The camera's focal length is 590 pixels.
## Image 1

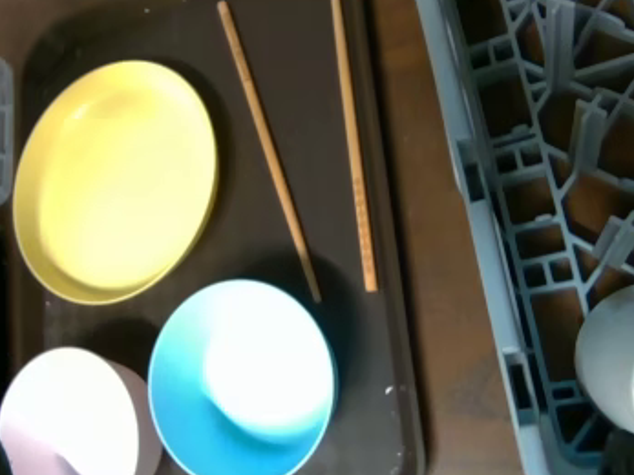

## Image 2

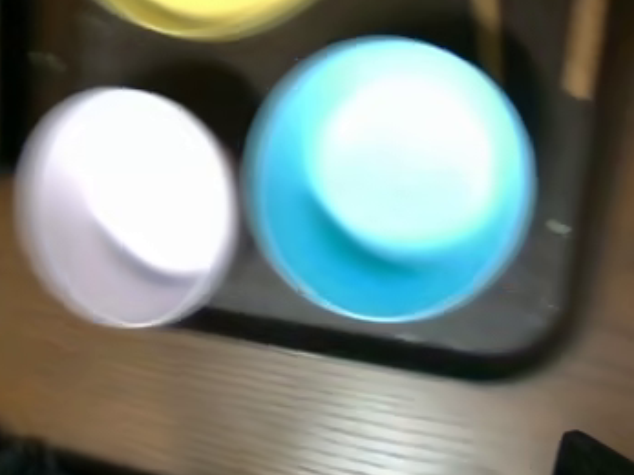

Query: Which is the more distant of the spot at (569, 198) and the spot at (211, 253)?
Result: the spot at (211, 253)
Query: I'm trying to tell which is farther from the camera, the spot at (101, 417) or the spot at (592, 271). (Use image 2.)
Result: the spot at (101, 417)
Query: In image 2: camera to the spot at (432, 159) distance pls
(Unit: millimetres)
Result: 287 millimeters
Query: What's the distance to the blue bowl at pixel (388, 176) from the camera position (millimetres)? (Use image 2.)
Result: 295 millimeters
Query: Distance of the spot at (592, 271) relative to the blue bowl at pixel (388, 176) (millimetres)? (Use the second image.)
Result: 104 millimeters
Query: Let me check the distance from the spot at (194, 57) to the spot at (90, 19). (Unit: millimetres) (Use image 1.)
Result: 111 millimeters
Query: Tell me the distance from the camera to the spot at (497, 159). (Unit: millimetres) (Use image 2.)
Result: 268 millimeters
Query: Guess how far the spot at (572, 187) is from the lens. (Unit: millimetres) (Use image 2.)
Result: 276 millimeters
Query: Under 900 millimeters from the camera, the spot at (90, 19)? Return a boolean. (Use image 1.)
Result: true
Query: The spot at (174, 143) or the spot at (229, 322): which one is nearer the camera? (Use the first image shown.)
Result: the spot at (229, 322)
